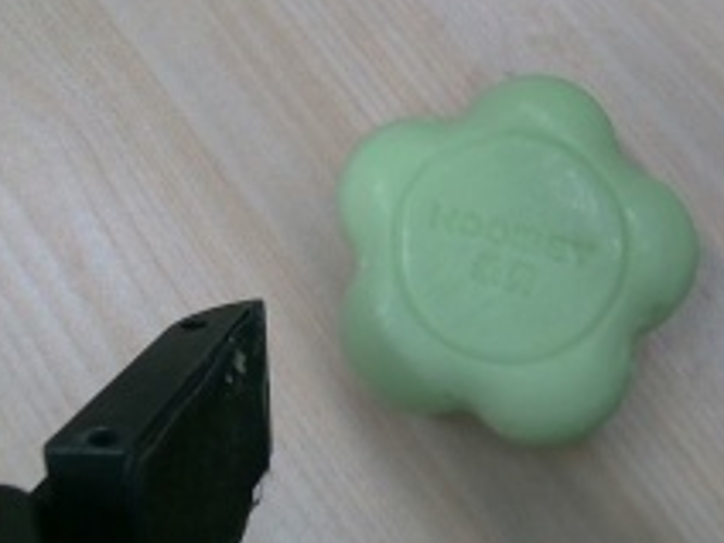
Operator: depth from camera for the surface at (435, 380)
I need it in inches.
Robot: Estimated at 4.8 inches.
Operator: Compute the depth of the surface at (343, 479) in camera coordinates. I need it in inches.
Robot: 6.1 inches, roughly.
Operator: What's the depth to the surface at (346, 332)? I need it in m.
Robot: 0.128 metres, roughly.
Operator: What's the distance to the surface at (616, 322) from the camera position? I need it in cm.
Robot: 11.7 centimetres.
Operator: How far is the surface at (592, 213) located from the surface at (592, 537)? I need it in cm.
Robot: approx 6.9 centimetres
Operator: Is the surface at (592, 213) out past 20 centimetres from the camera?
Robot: No
